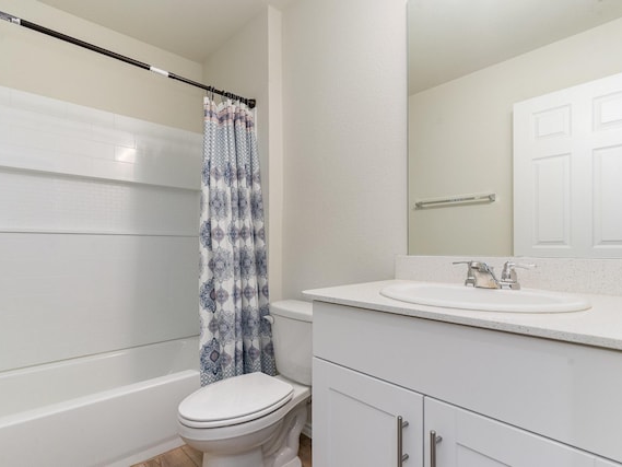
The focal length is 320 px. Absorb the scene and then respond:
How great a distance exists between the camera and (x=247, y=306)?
1.84m

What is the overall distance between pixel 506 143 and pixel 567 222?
1.14 feet

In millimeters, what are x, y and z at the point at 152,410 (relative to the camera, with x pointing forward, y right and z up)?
(1543, -777, -867)

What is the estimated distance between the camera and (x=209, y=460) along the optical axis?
128cm

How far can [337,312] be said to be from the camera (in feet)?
3.37

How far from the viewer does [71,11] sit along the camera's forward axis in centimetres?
206

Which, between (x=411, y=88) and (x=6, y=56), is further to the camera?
(x=6, y=56)

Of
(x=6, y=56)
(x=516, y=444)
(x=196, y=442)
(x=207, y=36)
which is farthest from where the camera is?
(x=207, y=36)

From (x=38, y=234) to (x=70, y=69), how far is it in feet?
3.70

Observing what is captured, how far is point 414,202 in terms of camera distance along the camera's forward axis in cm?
143

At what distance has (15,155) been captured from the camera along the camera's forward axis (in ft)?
5.66

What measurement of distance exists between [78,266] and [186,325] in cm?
82

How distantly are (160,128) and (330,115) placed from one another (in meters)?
1.27

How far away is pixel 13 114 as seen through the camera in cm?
172

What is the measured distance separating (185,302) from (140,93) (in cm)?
162

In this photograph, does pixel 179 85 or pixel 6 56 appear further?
pixel 179 85

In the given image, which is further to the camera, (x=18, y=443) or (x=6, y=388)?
(x=6, y=388)

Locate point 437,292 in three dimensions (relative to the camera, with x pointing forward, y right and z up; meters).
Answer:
(1.16, 0.46, -0.21)

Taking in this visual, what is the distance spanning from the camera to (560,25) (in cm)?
108

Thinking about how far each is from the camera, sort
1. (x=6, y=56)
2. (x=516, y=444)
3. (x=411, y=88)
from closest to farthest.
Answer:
(x=516, y=444) < (x=411, y=88) < (x=6, y=56)

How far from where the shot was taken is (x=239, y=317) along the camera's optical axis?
1771 millimetres

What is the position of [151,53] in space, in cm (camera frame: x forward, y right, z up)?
(246, -125, 140)

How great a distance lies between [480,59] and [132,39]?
7.87ft
